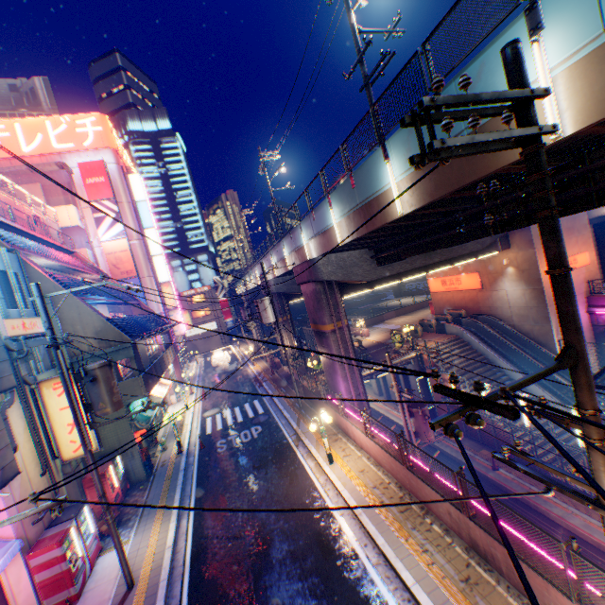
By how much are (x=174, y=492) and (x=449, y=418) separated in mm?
15538

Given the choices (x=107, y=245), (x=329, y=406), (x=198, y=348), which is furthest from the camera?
(x=198, y=348)

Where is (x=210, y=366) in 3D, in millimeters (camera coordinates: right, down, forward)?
(-13540, 9374, 44438)

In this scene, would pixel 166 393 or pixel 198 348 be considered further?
pixel 198 348

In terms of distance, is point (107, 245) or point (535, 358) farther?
point (107, 245)

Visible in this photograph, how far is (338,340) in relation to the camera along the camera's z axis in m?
18.6

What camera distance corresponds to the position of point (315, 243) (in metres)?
18.5

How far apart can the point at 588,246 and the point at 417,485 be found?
26.5 m

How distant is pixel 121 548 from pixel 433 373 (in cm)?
1165

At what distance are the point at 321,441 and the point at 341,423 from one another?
4.37 ft

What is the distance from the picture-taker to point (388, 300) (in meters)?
62.2

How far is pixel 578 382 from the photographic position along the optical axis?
3793 millimetres

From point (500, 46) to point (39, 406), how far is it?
18.1m

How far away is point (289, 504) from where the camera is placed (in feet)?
38.6

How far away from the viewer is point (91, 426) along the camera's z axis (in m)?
9.43

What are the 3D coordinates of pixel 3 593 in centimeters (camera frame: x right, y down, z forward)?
(-886, 861, 896)

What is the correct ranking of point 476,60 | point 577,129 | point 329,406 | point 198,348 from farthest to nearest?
point 198,348 > point 329,406 > point 476,60 > point 577,129

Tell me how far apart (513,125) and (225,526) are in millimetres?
15265

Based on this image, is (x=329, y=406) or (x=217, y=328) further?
(x=217, y=328)

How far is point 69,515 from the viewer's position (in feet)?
35.5

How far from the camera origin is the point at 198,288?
61.4 m

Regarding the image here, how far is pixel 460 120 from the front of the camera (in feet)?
11.7

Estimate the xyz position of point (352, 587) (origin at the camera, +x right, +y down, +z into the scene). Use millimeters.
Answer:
(1320, 7582, 8047)
